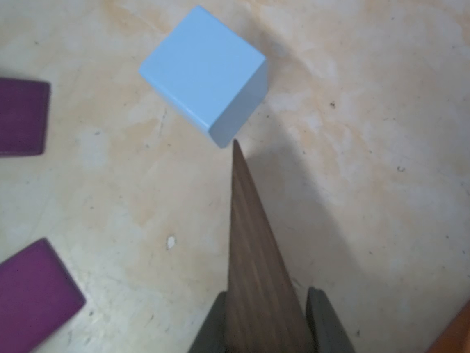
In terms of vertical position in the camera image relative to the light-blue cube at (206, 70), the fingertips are further down.
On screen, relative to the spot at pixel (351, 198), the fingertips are lower.
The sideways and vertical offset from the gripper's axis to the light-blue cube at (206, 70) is 0.022 metres left and 0.067 metres up.
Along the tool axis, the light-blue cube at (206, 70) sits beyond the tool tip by 0.025 metres.
